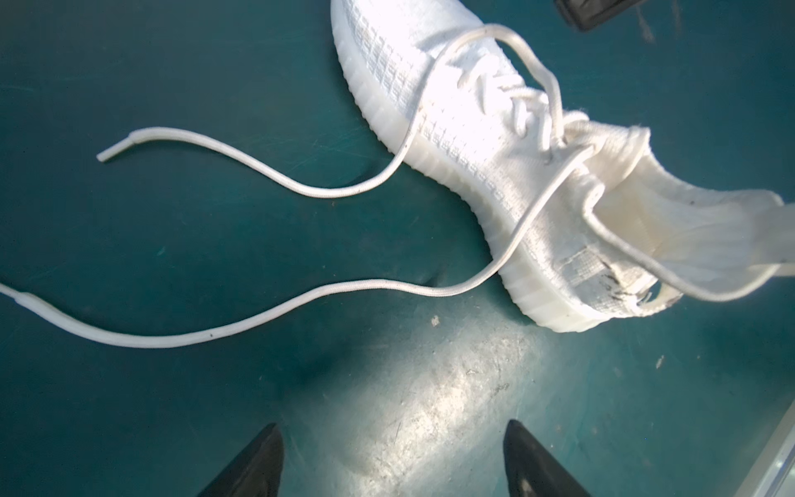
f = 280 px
Pushing the ribbed sole at 536,297 rightward: does that bring it nearer the image centre?
Answer: No
Suppose a toy car drives from the ribbed sole at 536,297 straight to the photo's right side. Does it have to cross the middle of the photo?
Answer: No
